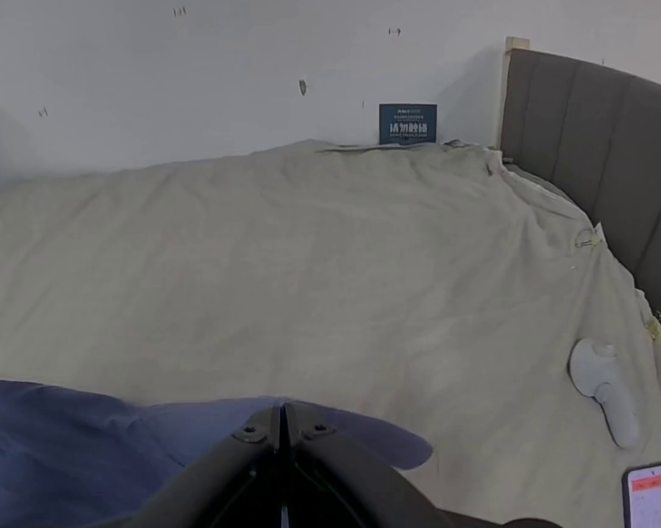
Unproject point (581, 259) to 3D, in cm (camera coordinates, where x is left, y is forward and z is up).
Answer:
(-39.7, 46.1, 0.5)

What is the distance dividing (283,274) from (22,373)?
409 mm

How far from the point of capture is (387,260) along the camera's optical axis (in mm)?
502

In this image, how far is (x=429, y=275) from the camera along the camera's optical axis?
46.8cm

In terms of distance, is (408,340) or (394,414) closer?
(394,414)

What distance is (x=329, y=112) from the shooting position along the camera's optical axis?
97.4 centimetres

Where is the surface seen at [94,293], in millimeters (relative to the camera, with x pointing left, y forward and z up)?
(372, 464, -50)

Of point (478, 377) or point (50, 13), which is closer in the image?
point (478, 377)

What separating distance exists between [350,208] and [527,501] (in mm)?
528

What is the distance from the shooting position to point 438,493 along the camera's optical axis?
0.255m

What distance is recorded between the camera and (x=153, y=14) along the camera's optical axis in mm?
762

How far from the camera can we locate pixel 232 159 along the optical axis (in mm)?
936

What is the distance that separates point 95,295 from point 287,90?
2.550 feet

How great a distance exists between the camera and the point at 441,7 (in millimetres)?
777

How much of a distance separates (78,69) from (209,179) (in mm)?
695

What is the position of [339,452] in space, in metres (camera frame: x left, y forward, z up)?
(-0.003, 0.077, -0.046)

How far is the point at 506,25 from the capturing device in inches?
30.95

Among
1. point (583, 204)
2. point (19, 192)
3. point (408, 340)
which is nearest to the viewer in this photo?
point (408, 340)

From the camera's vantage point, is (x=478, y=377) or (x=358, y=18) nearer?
(x=478, y=377)

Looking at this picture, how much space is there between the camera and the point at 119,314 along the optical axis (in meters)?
0.431

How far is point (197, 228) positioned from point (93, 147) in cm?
80.6

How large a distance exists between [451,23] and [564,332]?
34.72 inches

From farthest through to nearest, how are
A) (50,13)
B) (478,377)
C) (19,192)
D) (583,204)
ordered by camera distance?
(19,192) → (50,13) → (583,204) → (478,377)
